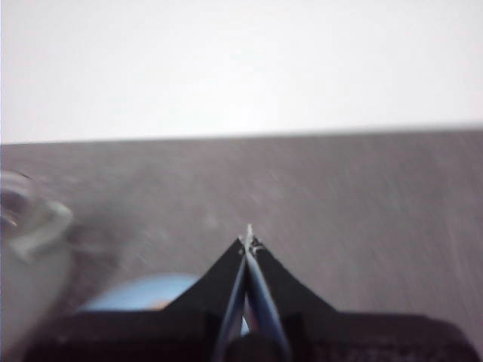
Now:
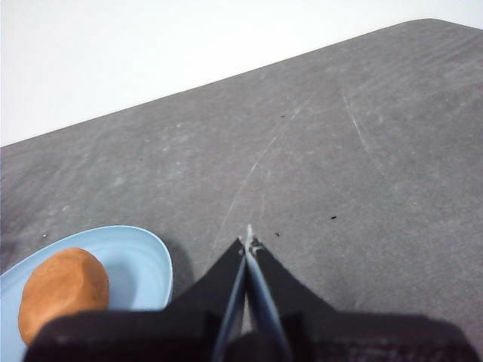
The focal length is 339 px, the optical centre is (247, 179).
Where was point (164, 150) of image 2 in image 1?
[259, 200]
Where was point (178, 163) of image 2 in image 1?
[271, 221]
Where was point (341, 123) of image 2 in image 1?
[445, 235]
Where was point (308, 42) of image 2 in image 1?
[425, 116]
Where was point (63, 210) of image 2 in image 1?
[163, 235]
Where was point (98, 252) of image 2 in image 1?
hidden
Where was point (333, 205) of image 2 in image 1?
hidden
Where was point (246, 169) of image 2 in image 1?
[336, 255]
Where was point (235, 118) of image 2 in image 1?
[332, 186]
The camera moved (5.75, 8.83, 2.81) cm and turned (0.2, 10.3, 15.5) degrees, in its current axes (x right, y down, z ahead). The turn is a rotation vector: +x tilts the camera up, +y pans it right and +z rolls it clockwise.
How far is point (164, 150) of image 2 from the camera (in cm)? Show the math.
Match in image 1: (259, 200)
Lens distortion: small
With the camera's turn undone = (259, 200) rotated by (-0.2, -10.3, -15.5) degrees = (204, 206)
Parallax in y = 206 - 150 = 56 px
Pixels from centre = 206 - 179 = 27 px
Depth = (focal length * move down - pixels from centre * move ahead) / parallax = (339 * 8.83 - 27 * 2.81) / 56 = (2993.37 - 75.87) / 56 = 2917.5 / 56 = 52.1 cm
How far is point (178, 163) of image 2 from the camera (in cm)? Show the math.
Match in image 1: (271, 221)
Lens distortion: small
With the camera's turn undone = (271, 221) rotated by (-0.2, -10.3, -15.5) degrees = (221, 222)
Parallax in y = 222 - 163 = 59 px
Pixels from centre = 222 - 179 = 43 px
Depth = (focal length * move down - pixels from centre * move ahead) / parallax = (339 * 8.83 - 43 * 2.81) / 59 = (2993.37 - 120.83) / 59 = 2872.54 / 59 = 48.7 cm
